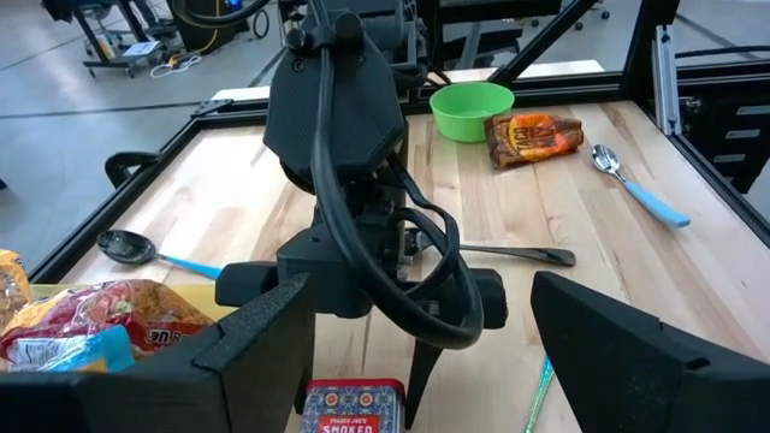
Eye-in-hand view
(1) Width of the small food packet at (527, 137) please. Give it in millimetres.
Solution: I'd estimate 61 millimetres.
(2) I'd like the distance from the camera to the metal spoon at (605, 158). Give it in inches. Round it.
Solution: 18 inches or so.
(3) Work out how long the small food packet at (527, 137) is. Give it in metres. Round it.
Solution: close to 0.13 metres
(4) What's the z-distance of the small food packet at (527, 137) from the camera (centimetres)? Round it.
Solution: Somewhere near 49 centimetres.
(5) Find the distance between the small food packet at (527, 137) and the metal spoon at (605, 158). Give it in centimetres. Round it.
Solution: The distance is about 9 centimetres.
